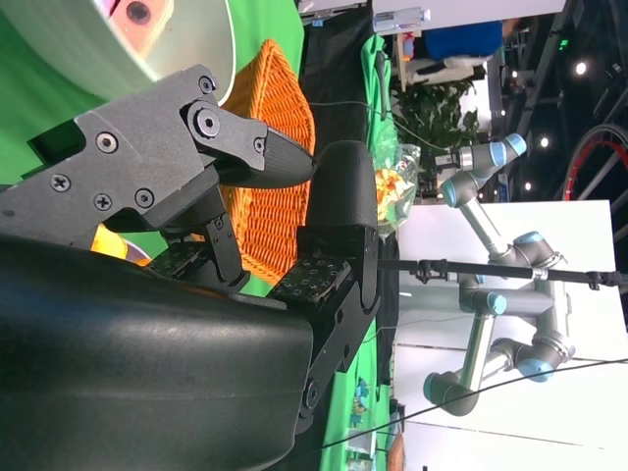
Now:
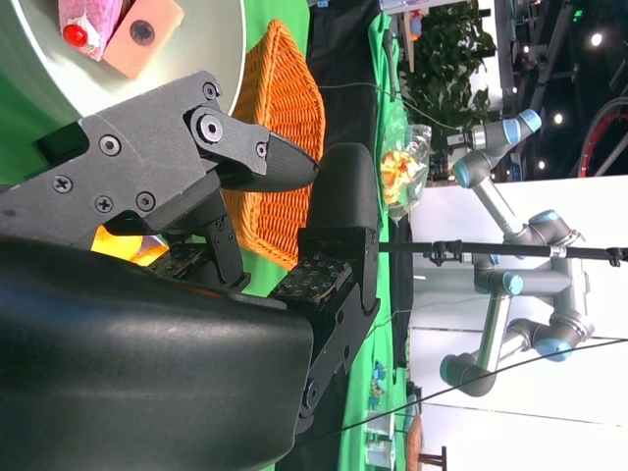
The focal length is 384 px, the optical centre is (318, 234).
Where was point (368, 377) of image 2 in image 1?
[351, 394]
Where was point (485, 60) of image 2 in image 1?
[474, 83]
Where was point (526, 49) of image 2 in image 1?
[514, 74]
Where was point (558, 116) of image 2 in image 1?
[544, 140]
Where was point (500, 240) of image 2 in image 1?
[485, 260]
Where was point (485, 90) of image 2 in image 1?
[474, 112]
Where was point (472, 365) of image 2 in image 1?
[455, 384]
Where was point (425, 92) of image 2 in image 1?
[416, 111]
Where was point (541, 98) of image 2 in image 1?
[528, 122]
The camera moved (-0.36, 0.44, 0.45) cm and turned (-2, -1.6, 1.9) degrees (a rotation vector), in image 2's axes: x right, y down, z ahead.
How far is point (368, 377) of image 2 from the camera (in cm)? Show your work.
Same point in image 1: (351, 394)
Lens distortion: small
Without the rotation = (351, 394) rotated by (2, 1.6, -1.9) degrees = (366, 378)
Parallax in x = 366 - 368 = -2 px, too small to triangulate
Estimated depth: about 87.3 cm
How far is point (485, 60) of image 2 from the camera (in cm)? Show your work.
Same point in image 1: (474, 83)
Lens distortion: small
Without the rotation = (474, 83) rotated by (2, 1.6, -1.9) degrees = (484, 60)
Parallax in x = 484 - 485 = -1 px, too small to triangulate
Estimated depth: about 415.9 cm
